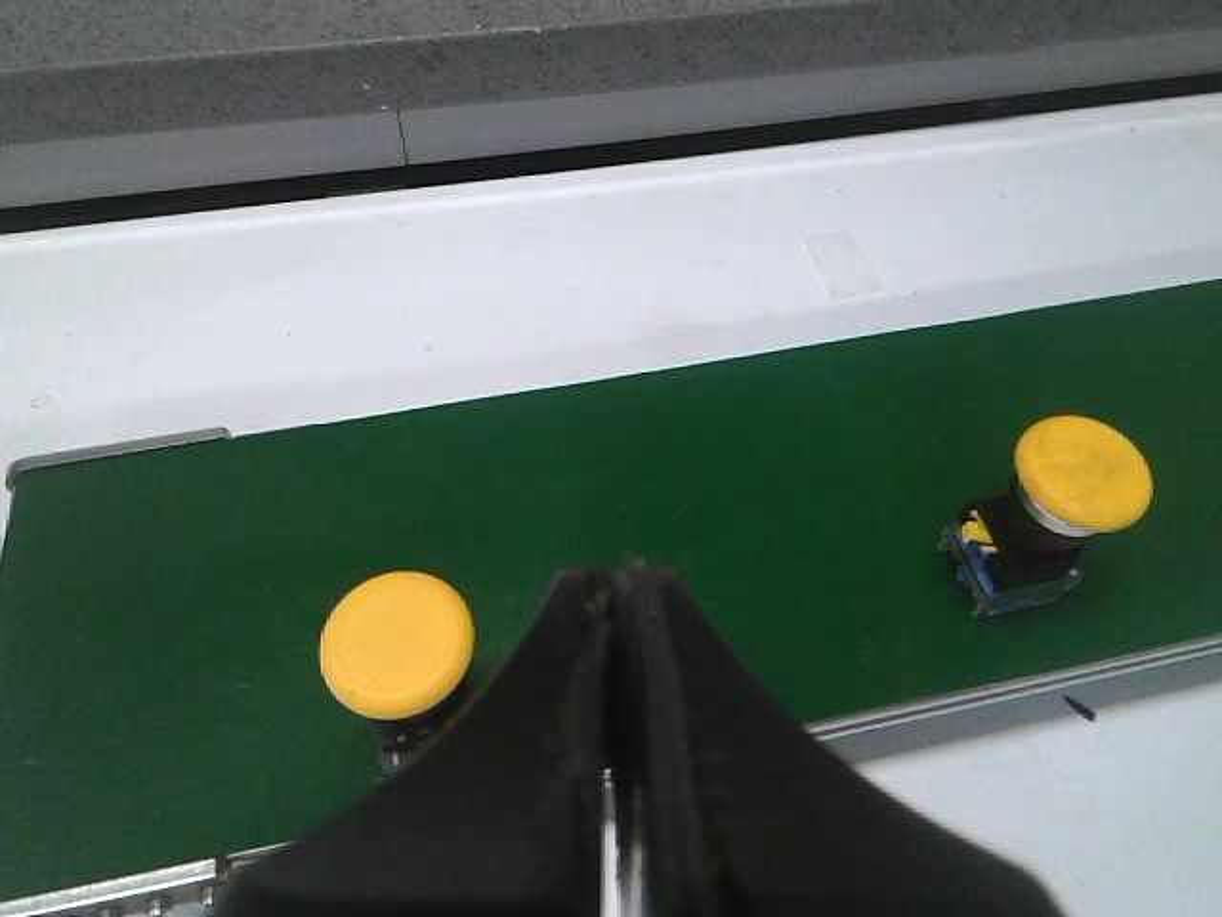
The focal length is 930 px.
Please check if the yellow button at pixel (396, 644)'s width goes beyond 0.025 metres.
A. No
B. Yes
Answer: B
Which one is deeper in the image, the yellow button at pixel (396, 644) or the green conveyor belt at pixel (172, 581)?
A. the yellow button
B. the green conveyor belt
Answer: B
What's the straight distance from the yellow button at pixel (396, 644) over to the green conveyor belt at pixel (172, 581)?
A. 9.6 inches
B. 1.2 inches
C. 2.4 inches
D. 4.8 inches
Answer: D
